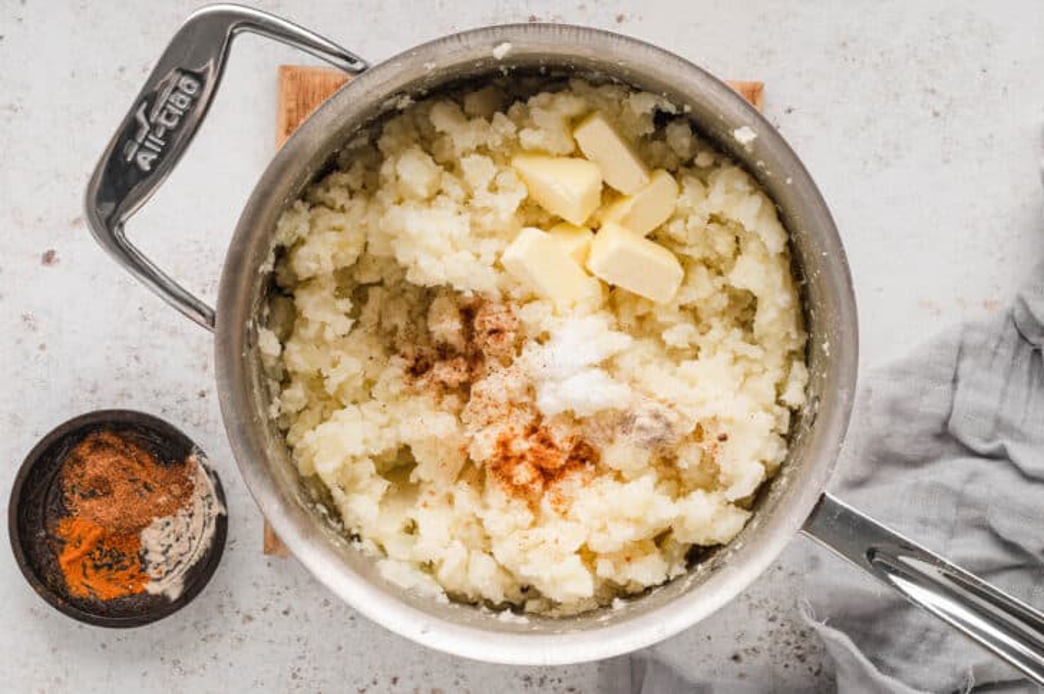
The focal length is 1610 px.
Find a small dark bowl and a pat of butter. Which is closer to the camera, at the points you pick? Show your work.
Small dark bowl: pixel (45, 502), depth ≈ 69.8 cm
Pat of butter: pixel (634, 263), depth ≈ 59.0 cm
Comparison: 59.0 < 69.8
Closer: pat of butter
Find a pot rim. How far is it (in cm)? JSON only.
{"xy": [306, 524], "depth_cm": 59.8}
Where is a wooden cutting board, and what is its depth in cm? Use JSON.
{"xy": [324, 86], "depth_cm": 67.6}
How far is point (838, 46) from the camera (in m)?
0.695
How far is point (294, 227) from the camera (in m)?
0.599
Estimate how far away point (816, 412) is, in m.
0.595
